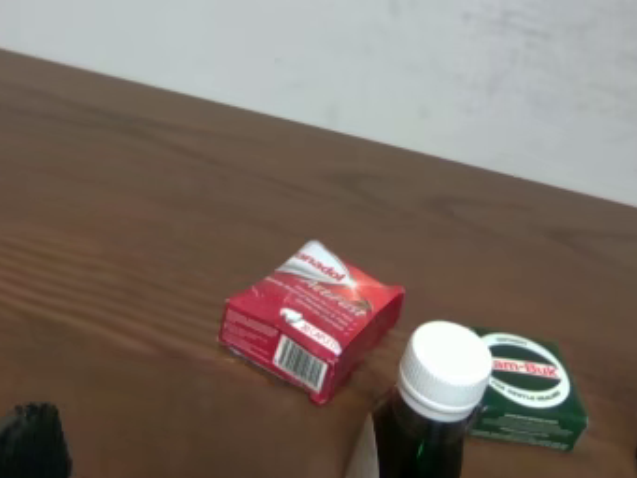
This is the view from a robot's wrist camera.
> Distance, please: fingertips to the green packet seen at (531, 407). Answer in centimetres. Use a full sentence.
The gap from the gripper tips to the green packet seen at (531, 407) is around 25.0 cm.
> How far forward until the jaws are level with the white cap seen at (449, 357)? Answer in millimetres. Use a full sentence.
The axial distance from the jaws to the white cap seen at (449, 357) is 92 mm.
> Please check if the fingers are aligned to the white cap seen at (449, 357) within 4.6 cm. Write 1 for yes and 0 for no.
0
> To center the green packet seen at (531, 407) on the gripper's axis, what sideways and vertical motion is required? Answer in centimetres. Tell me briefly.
Shift 10.0 cm to the right and 15.6 cm down.
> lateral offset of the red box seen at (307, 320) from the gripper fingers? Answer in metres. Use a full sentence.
The horizontal offset in the image from the tool tip to the red box seen at (307, 320) is 0.017 m to the left.
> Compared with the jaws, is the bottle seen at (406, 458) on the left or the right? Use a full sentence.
To bring the tool in line with the bottle seen at (406, 458), nudge it right.
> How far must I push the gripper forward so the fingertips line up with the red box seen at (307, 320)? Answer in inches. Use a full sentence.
Looking down the gripper's axis, the fingertips are behind the red box seen at (307, 320) by 7.5 in.
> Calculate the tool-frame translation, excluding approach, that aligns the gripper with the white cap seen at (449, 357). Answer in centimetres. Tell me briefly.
It's 3.7 cm to the right and 6.0 cm down.
